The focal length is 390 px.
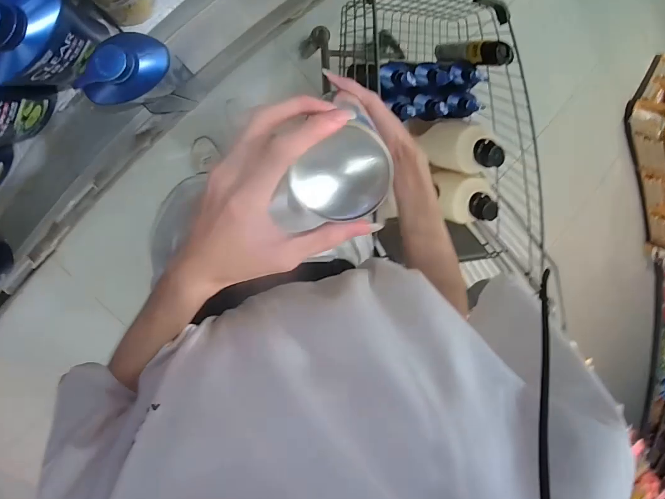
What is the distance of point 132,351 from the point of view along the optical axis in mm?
324

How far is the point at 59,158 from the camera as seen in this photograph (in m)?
0.437

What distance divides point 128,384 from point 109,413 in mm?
44

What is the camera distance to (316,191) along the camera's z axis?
0.234 metres

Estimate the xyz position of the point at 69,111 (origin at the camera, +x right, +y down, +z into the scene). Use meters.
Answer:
(-0.331, -0.181, 0.392)

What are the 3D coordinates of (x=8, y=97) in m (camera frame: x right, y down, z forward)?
(-0.274, -0.134, 0.228)

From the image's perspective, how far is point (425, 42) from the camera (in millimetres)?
939

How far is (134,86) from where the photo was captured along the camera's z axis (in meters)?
0.310

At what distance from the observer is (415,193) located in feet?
1.515

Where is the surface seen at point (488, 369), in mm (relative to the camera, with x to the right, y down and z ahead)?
(113, 84, 250)

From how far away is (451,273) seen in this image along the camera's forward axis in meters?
0.453

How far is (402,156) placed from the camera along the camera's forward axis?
1.514 ft

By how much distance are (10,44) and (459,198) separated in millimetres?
804

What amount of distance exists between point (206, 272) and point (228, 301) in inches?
4.36

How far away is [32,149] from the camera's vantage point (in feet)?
1.287
